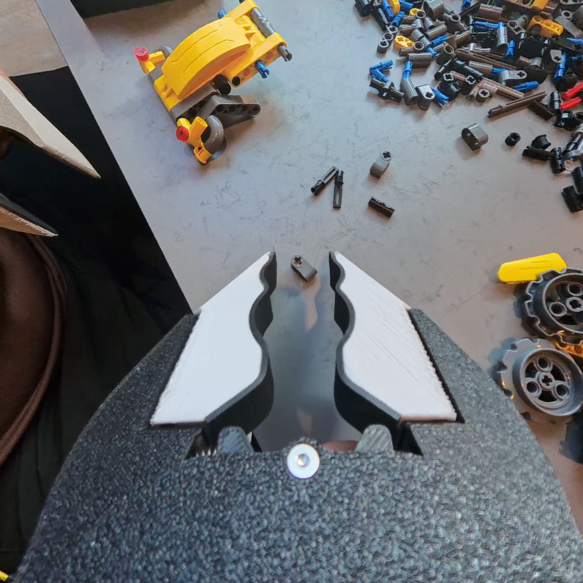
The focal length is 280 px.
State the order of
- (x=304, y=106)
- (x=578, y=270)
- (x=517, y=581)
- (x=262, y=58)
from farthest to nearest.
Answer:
(x=304, y=106) → (x=262, y=58) → (x=578, y=270) → (x=517, y=581)

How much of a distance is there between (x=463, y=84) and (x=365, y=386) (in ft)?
0.721

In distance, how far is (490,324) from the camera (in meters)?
0.145

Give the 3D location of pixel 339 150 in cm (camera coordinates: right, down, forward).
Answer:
(3.2, -9.1, 17.4)

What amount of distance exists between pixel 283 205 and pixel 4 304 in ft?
0.749

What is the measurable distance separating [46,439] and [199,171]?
231mm

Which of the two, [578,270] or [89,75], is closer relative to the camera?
[578,270]

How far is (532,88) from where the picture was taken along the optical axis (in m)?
0.175

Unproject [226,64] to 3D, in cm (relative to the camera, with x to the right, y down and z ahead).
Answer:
(-3.7, -13.3, 16.0)

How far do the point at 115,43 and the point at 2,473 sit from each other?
32.2cm

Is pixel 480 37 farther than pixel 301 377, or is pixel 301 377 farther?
pixel 480 37

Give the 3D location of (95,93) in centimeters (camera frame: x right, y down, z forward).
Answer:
(-13.2, -13.5, 19.1)

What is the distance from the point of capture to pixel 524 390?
0.123 meters

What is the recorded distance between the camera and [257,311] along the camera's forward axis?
9.8cm

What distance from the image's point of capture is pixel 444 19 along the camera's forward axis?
7.46 inches

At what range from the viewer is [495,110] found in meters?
0.171

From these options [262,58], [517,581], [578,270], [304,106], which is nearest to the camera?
[517,581]

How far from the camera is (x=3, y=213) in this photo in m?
0.158

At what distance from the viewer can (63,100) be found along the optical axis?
0.329 m

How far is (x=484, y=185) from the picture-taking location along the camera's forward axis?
0.164m

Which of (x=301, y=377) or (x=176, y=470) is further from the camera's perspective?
(x=301, y=377)

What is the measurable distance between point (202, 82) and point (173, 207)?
0.075 meters
